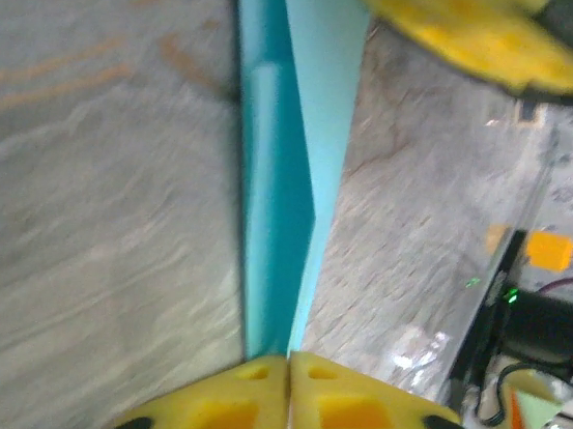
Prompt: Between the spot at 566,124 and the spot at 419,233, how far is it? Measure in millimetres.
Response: Roughly 496 millimetres.

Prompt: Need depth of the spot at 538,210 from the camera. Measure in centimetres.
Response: Roughly 50.4 centimetres.

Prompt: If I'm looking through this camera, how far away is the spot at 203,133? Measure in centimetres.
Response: Roughly 6.8 centimetres.

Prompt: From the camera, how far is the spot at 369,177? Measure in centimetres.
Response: Roughly 12.0 centimetres.

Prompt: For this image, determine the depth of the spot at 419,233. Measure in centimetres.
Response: Roughly 16.7 centimetres.

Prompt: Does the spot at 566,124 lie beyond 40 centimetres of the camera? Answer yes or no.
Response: Yes.

